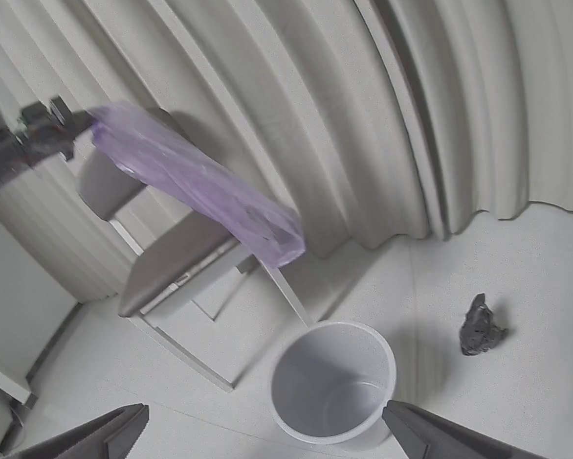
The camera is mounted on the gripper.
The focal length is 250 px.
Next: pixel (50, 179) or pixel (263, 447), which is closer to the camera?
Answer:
pixel (263, 447)
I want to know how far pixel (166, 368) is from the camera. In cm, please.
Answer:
89.1
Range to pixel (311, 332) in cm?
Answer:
46.1
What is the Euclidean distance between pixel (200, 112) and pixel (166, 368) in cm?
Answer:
99.9
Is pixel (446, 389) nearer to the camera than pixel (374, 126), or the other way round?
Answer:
pixel (446, 389)
